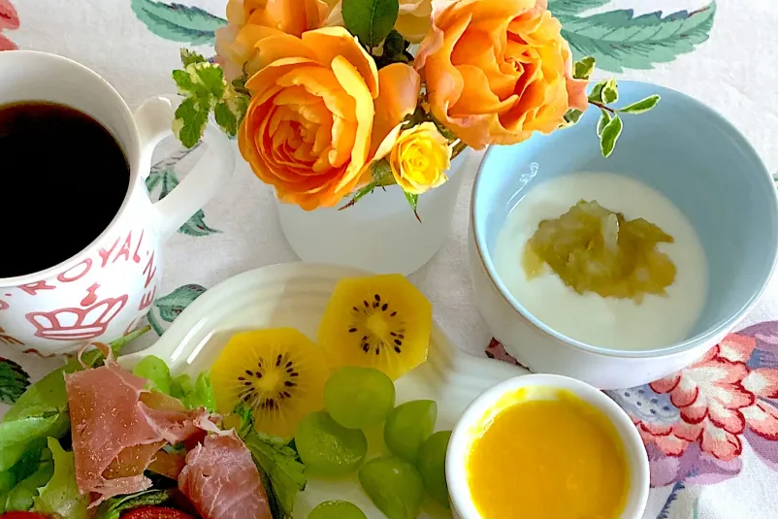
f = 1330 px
The prosciutto slice at (123, 429) appears at a camera distance of fifty-three centimetres.
In the depth comparison of the surface at (442, 99) and the light blue bowl, the closer one is the surface at (442, 99).
Measured point to point, the white ceramic vase at (375, 229) and the prosciutto slice at (123, 429) are thirteen centimetres apart.
A straight line from the light blue bowl at (669, 169) to the surface at (442, 99) would be sixteen centimetres long.
The depth of the white ceramic vase is fifty-five centimetres.
The surface at (718, 293) lies at a distance from the surface at (308, 344) of about seventeen centimetres.
The camera is separated from the surface at (308, 344) by fifty-seven centimetres.
